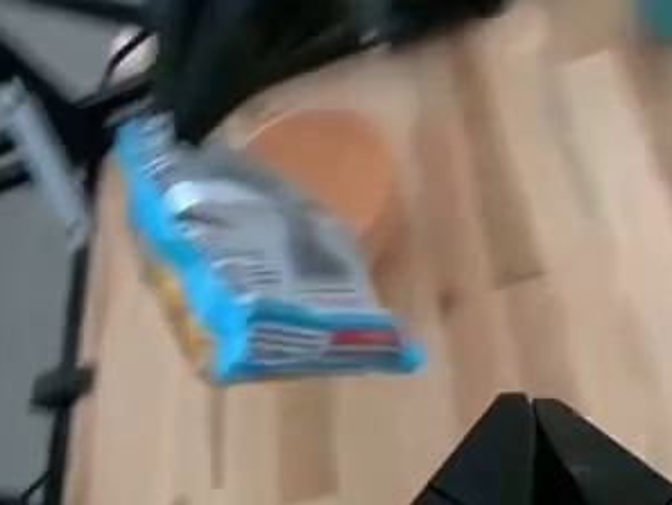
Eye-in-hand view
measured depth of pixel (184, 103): 26 cm
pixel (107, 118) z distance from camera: 80 cm
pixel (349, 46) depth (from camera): 71 cm
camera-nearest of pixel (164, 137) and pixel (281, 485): pixel (164, 137)
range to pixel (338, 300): 27 cm
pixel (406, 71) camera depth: 67 cm
